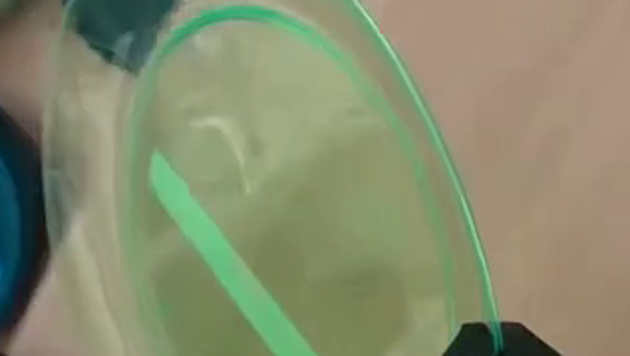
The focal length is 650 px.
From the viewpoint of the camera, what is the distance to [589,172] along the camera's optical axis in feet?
0.558

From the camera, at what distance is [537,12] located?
185 millimetres

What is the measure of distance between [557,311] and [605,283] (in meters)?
0.015

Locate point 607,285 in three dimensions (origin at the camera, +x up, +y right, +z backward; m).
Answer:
(-0.029, 0.079, -0.162)

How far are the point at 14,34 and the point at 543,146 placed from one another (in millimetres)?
439

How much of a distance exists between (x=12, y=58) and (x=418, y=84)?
0.394 metres

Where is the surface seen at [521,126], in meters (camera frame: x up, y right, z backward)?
(0.015, 0.060, -0.182)

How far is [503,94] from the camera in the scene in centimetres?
18.6

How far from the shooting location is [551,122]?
0.178 metres

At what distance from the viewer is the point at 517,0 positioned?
0.620 feet

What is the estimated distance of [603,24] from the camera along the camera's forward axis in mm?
176

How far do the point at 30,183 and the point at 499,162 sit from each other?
35.6cm

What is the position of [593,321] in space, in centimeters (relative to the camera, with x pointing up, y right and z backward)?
(-3.8, 7.5, -16.2)

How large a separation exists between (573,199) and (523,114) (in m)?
0.029

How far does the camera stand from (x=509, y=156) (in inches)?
7.15

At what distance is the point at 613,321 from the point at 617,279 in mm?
11

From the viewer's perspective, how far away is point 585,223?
16.8cm

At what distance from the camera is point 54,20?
49.4 centimetres
